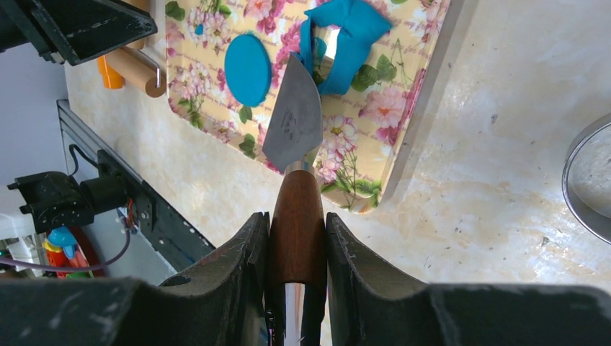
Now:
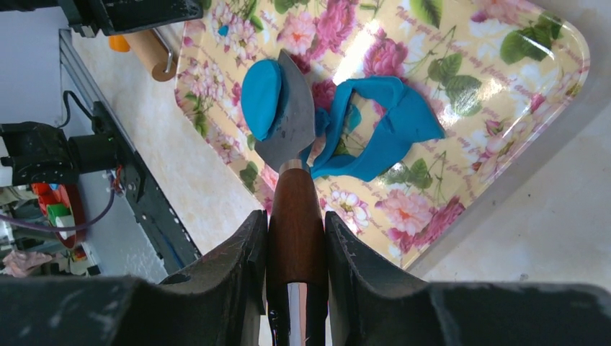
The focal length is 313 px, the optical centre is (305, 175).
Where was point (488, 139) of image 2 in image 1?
[426, 12]
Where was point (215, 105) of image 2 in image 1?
[205, 99]
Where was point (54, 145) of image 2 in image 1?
[66, 187]
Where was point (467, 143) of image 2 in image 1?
[412, 23]
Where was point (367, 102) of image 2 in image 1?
[327, 30]
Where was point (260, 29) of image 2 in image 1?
[228, 13]
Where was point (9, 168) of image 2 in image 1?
[29, 215]
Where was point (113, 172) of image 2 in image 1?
[125, 211]
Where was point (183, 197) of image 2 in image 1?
[194, 203]
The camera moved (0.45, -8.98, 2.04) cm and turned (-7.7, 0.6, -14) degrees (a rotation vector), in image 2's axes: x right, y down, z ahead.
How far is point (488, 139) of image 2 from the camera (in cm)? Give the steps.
In image 1: (426, 12)
Lens distortion: small
With the camera's turn undone = (426, 12) rotated by (7.7, -0.6, 14) degrees = (475, -7)
Parallax in y = -7 - 139 = -146 px
Pixels from centre = -7 - 175 = -182 px
Depth = (focal length · move down - pixels from centre · move ahead) / parallax = (313 · (-8.98) - (-182) · 2.04) / (-146) = (-2810.74 - (-371.28)) / (-146) = -2439.46 / (-146) = 16.7 cm
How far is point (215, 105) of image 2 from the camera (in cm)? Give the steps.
In image 1: (205, 99)
Lens distortion: small
With the camera's turn undone = (205, 99) rotated by (7.7, -0.6, 14) degrees = (224, 29)
Parallax in y = 29 - 105 = -76 px
Pixels from centre = 29 - 175 = -146 px
Depth = (focal length · move down - pixels from centre · move ahead) / parallax = (313 · (-8.98) - (-146) · 2.04) / (-76) = (-2810.74 - (-297.84)) / (-76) = -2512.9 / (-76) = 33.1 cm
